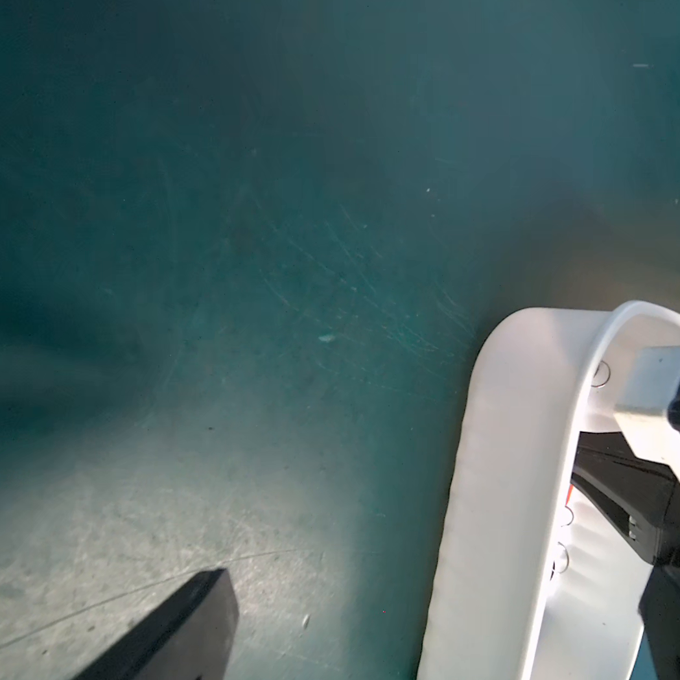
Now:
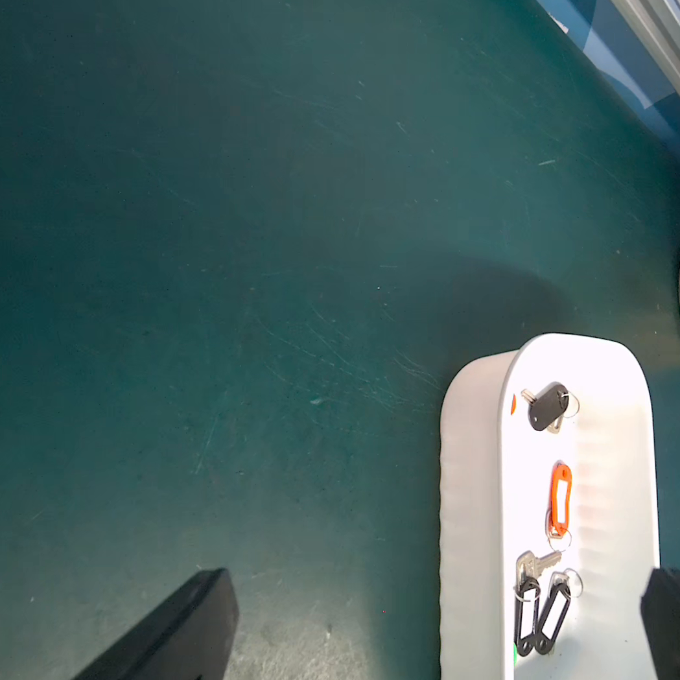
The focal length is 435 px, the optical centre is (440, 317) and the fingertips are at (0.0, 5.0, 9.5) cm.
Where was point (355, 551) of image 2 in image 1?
[349, 529]
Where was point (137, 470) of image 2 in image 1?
[44, 419]
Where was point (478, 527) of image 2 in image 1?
[507, 522]
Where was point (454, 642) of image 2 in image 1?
[444, 632]
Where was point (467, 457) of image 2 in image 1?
[506, 432]
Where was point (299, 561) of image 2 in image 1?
[279, 541]
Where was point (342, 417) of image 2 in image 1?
[357, 362]
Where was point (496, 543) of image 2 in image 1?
[537, 545]
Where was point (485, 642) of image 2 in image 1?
[495, 642]
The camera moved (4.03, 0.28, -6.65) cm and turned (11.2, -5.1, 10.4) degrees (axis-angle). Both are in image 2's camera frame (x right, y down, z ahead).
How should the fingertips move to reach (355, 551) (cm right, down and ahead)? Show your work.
Match in image 1: (349, 529)
Lens distortion: small
With the camera's turn undone = (349, 529) rotated by (-11.2, 5.1, -10.4) degrees = (432, 655)
Shift in y = 655 − 551 = 104 px
Pixels from centre = 655 − 317 = 338 px
Depth = (focal length × move down − pixels from centre × move ahead) ÷ shift = (435 × 0.28 − 338 × (-6.65)) ÷ 104 = (121.8 − (-2247.7)) ÷ 104 = 2369.5 ÷ 104 = 22.8 cm
Right of the camera ≈ -4.5 cm
Down from the camera ≈ 11.4 cm
From the fingertips = (right, down, depth) − fingertips = (-4.5, 11.4, 22.8) − (0.0, 5.0, 9.5) = (-4.5, 6.4, 13.3) cm
Between the fingers? no
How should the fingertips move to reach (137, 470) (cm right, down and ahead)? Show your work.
Match in image 1: (44, 419)
Lens distortion: small
With the camera's turn undone = (44, 419) rotated by (-11.2, 5.1, -10.4) degrees = (113, 572)
Shift in y = 572 − 470 = 102 px
Pixels from centre = 572 − 317 = 255 px
Depth = (focal length × move down − pixels from centre × move ahead) ÷ shift = (435 × 0.28 − 255 × (-6.65)) ÷ 102 = (121.8 − (-1695.75)) ÷ 102 = 1817.55 ÷ 102 = 17.8 cm
Right of the camera ≈ -12.4 cm
Down from the camera ≈ 5.8 cm
From the fingertips = (right, down, depth) − fingertips = (-12.4, 5.8, 17.8) − (0.0, 5.0, 9.5) = (-12.4, 0.8, 8.3) cm
Between the fingers? no
